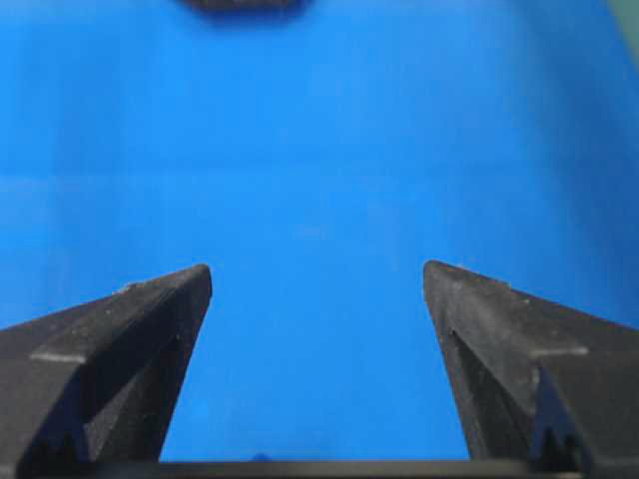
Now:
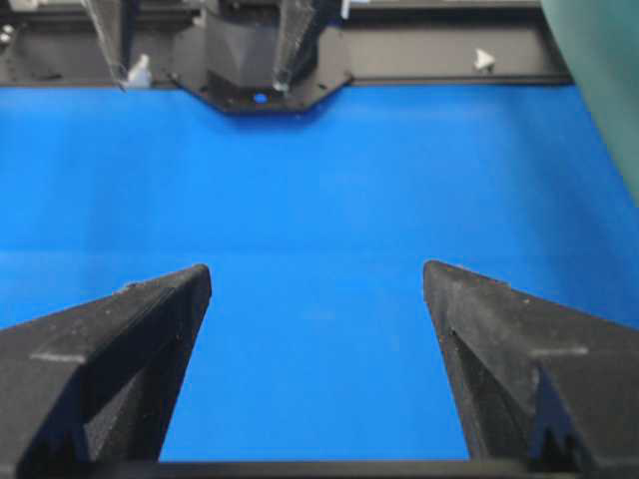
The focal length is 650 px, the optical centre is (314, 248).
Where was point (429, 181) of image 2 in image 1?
[428, 82]
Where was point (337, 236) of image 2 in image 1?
[329, 146]
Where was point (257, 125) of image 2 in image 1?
[237, 24]
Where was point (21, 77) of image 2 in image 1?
out of view
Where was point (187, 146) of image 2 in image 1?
[161, 50]
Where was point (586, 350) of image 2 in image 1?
on the gripper
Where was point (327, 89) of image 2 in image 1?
out of view
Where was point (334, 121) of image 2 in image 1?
[323, 17]
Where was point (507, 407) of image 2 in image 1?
on the gripper
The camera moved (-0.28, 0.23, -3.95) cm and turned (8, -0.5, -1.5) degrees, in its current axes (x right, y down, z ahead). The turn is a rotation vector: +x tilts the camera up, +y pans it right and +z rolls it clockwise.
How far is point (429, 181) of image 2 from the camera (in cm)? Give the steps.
Match in image 1: (428, 82)
Lens distortion: small
With the camera's turn undone = (428, 82) rotated by (-8, 0.5, 1.5) degrees = (434, 179)
Shift in x = 434 - 429 = 5 px, too small to triangulate
Depth ≈ 61.8 cm
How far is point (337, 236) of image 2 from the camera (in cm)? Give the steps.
Match in image 1: (329, 146)
Lens distortion: small
With the camera's turn undone = (329, 146) rotated by (-8, 0.5, 1.5) degrees = (336, 238)
Shift in y = 238 - 236 = 2 px, too small to triangulate
Depth ≈ 57.6 cm
